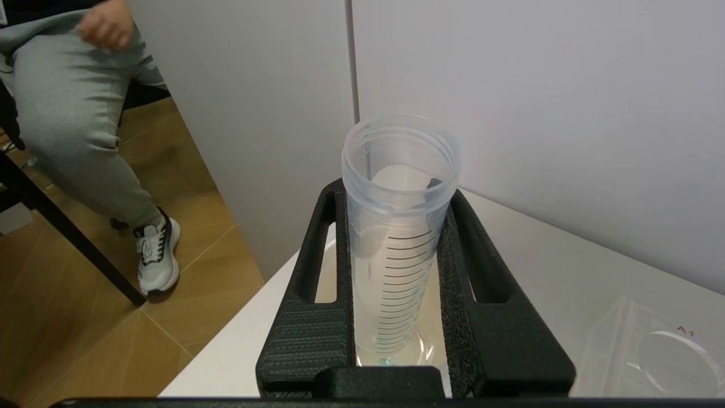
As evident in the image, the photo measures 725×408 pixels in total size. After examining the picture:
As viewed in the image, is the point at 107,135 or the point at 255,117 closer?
the point at 255,117

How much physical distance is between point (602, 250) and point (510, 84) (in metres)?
0.150

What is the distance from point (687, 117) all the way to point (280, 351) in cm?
25.6

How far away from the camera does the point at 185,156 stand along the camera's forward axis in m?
1.605

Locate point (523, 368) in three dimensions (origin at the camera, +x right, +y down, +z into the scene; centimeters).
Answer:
(2.9, 2.9, 6.4)

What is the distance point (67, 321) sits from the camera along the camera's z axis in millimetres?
1112

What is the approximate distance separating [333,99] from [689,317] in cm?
33.4

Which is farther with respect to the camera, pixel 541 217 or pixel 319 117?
pixel 319 117

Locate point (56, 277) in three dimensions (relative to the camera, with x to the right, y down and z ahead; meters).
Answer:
(-1.034, 0.262, 1.238)

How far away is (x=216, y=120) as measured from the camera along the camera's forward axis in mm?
586

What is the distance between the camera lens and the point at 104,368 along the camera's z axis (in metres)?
1.000

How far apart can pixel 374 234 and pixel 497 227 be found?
0.236 meters

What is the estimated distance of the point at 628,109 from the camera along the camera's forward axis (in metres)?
0.220

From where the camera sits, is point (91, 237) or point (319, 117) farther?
point (91, 237)

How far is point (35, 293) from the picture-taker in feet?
3.949

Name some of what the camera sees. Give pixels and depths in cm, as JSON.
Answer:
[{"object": "seated person", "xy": [73, 113], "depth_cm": 86.1}]

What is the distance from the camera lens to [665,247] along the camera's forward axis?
26.1 cm

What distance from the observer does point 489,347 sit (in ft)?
0.223
